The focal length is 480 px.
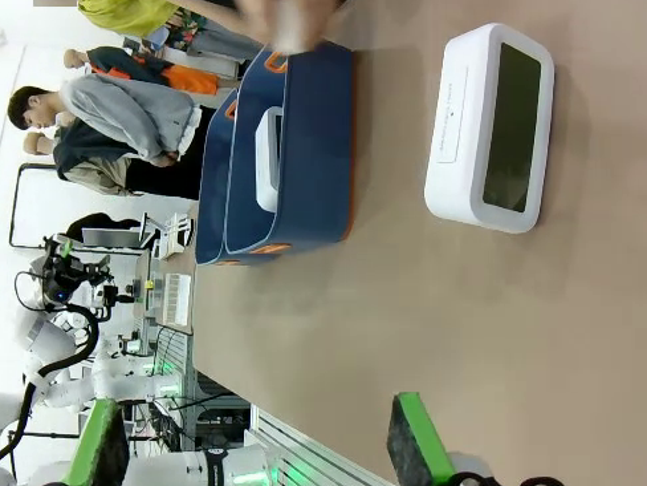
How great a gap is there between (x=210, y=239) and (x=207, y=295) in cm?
29.7

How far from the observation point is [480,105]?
0.284m

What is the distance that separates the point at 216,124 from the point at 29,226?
482.8cm

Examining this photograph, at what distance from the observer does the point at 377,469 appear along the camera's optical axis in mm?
449

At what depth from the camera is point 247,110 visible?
2.305ft

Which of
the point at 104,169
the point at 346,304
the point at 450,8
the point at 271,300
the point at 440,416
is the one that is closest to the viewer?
the point at 440,416

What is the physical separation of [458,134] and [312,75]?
290mm

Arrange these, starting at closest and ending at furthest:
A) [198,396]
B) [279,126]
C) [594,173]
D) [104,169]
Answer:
[594,173] < [279,126] < [198,396] < [104,169]

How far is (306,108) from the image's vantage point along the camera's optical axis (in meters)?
0.531

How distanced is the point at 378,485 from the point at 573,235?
0.547 meters

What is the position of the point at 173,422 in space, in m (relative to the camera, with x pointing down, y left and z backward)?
(0.854, 0.714, -2.098)

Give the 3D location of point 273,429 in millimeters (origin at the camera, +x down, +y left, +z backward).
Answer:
(433, 113, -1055)

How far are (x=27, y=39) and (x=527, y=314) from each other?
593.0cm

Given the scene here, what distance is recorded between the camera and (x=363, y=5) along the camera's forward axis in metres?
0.583

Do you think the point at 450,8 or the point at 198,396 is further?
the point at 198,396

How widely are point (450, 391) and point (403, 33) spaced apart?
373 mm

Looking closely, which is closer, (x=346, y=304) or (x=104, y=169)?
(x=346, y=304)

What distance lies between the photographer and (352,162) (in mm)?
562

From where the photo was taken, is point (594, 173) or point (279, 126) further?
point (279, 126)

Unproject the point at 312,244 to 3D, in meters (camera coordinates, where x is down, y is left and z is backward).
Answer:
(0.002, 0.014, -0.593)

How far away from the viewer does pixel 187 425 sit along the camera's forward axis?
201.5 centimetres

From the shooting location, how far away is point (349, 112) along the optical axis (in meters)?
0.567

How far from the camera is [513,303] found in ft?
1.085
